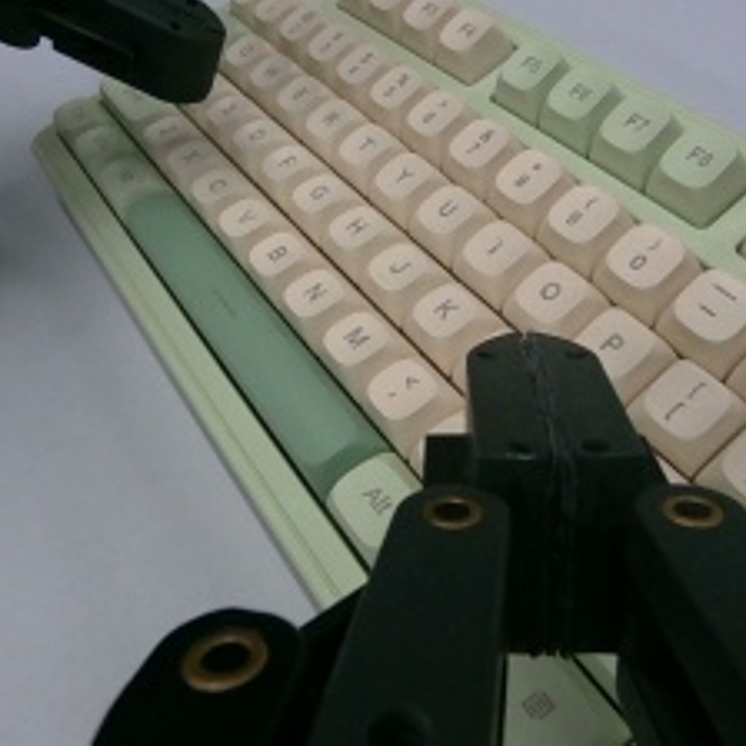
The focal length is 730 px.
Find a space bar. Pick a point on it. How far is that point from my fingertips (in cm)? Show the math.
Where the fingertips would meet: pixel (519, 388), depth ≈ 11.2 cm
Space bar: pixel (324, 431), depth ≈ 15.3 cm
Ahead = object depth - fingertip depth = 15.3 - 11.2 = 4.1 cm
Right of the fingertips ≈ -3.8 cm
Down from the fingertips ≈ 1.2 cm
Distance = √(ahead² + right² + down²) = √(4.1² + (-3.8)² + 1.2²) = 5.7 cm
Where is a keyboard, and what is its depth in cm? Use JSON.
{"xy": [424, 188], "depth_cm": 18.6}
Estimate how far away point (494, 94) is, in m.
0.205
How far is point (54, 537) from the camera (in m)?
0.184
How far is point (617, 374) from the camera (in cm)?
14.4
